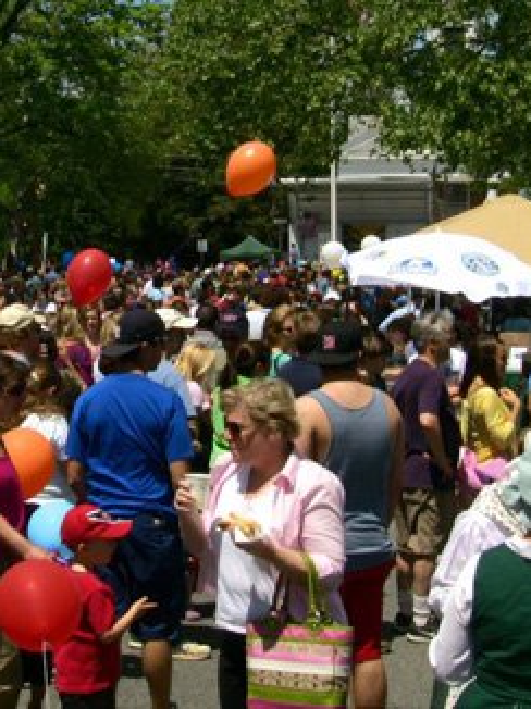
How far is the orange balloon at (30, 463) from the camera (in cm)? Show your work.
Edges: (17, 427), (41, 491)
Actual size ≈ 28.3 cm
Apparent size = √((41 - 17)² + (491 - 427)²) = 68 px
Focal length ≈ 1630 px
Distance = focal length × actual size / apparent size = 1630 × 28.3 / 68 = 678.4 cm
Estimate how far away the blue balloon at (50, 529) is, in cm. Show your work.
Edges: (59, 498), (59, 559)
Actual size ≈ 23.5 cm
Apparent size = 559 - 498 = 61 px
Distance = focal length × actual size / apparent size = 1630 × 23.5 / 61 = 628.0 cm
